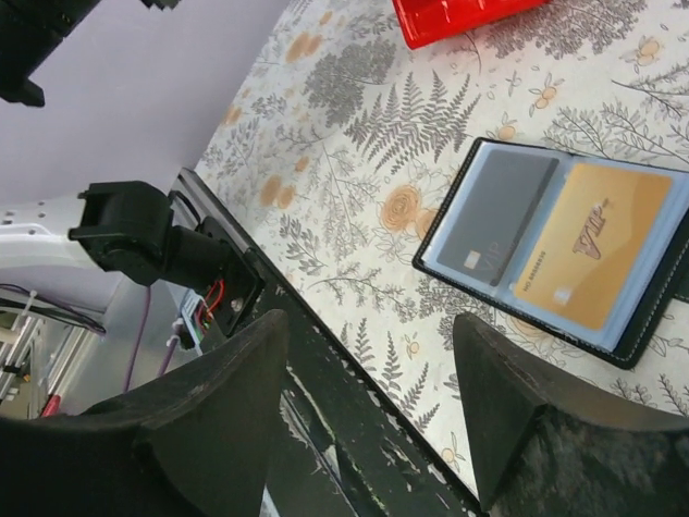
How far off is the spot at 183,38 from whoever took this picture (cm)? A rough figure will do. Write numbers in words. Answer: seventy-one centimetres
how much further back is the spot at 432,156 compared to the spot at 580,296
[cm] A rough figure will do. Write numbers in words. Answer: thirteen centimetres
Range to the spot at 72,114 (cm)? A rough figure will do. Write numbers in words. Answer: sixty-eight centimetres
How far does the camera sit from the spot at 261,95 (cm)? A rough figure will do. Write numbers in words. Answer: sixty-six centimetres
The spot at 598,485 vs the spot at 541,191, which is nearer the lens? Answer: the spot at 598,485
